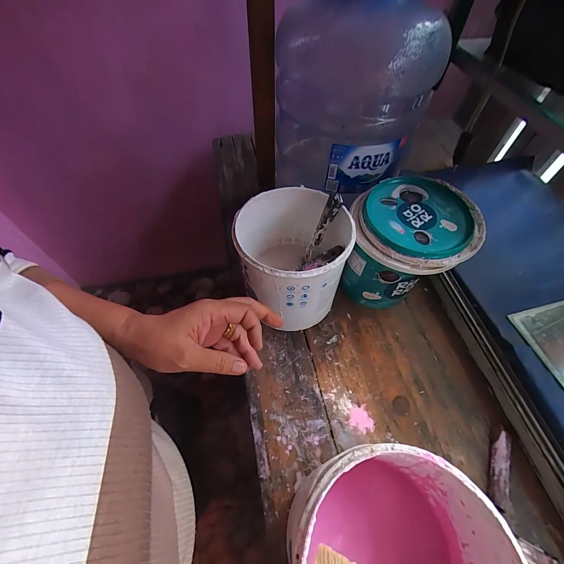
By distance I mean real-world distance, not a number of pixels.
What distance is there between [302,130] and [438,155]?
45.2cm

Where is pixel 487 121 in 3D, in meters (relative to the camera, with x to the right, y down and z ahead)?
(0.470, -0.367, 0.651)

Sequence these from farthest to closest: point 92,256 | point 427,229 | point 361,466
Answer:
point 92,256
point 427,229
point 361,466

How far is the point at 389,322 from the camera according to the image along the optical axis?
533 mm

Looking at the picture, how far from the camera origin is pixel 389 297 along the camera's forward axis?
0.506m

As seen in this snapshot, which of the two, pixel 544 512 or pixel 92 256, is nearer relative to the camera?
pixel 544 512

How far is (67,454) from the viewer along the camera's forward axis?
167mm

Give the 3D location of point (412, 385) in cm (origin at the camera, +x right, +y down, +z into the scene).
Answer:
(21.5, 17.0, 46.7)

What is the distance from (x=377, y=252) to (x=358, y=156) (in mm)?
172

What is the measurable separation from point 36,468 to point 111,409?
0.044m

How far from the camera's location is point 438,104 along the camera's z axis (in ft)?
2.049

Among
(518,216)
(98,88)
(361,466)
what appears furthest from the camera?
(98,88)

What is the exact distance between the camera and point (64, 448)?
0.167 metres

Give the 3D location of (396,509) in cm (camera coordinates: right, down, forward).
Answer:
(13.4, 26.5, 33.1)

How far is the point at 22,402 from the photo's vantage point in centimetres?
16.4

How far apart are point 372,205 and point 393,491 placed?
1.247ft

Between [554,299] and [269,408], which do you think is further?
[554,299]

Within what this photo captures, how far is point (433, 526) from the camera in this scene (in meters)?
0.314

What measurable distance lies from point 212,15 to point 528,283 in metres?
0.673

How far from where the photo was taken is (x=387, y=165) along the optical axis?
499mm

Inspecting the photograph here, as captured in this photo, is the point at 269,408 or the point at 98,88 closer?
the point at 269,408

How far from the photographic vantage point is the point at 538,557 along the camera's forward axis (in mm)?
332

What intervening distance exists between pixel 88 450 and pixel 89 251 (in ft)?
3.822
